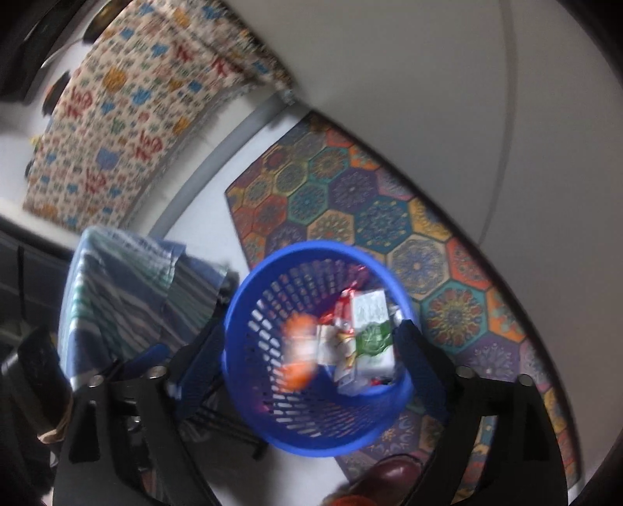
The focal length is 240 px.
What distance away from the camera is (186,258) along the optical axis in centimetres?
53.6

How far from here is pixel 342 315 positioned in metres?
0.407

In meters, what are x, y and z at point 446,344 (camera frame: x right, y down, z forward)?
(0.251, 0.159, 0.368)

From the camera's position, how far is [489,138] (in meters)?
0.137

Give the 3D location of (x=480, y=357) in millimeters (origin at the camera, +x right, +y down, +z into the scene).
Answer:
(309, 179, 324)

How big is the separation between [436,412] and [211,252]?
840 mm

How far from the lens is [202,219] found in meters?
0.907

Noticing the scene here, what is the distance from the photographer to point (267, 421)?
25.5 cm

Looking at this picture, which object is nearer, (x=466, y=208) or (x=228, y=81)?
(x=466, y=208)

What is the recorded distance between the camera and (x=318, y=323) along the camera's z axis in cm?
44.4

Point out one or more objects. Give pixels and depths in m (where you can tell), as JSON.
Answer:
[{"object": "hexagon-patterned rug", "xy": [389, 217], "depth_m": 0.507}, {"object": "striped cloth", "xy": [124, 283], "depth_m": 0.311}, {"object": "blue plastic mesh basket", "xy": [249, 288]}, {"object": "blurred orange packet", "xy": [300, 350], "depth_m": 0.405}, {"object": "brown shoe", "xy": [389, 475]}]

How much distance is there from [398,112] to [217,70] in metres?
0.650

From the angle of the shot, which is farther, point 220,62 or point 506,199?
point 220,62

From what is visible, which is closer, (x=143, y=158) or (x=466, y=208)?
(x=466, y=208)

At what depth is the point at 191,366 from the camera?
7.5cm

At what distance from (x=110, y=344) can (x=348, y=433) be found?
13.03 inches

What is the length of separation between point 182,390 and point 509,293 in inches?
19.37

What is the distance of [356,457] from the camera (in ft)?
1.203
